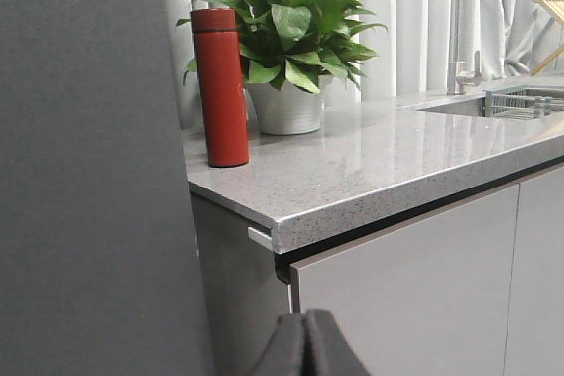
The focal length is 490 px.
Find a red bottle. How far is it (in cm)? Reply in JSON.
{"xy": [221, 87], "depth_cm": 77.5}
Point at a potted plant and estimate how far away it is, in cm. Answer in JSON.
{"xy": [282, 42], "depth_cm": 92.0}
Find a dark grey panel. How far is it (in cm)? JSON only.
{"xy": [83, 229], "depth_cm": 47.7}
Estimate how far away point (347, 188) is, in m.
0.680
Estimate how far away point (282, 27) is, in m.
0.902
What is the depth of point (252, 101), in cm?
110.0
